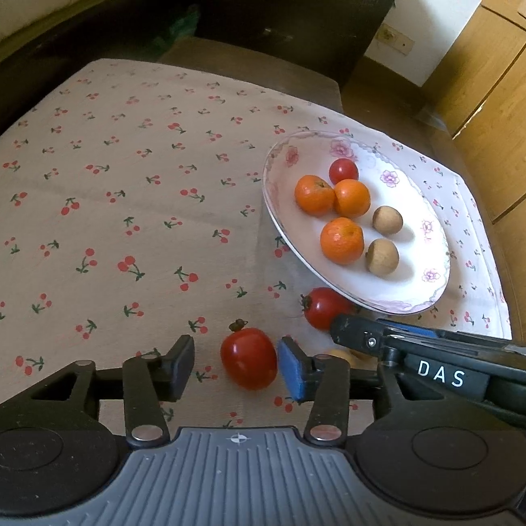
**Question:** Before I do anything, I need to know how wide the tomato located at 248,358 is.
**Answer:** 33 millimeters

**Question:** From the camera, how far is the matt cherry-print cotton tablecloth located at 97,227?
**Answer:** 191 millimeters

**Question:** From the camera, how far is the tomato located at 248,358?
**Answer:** 148 millimeters

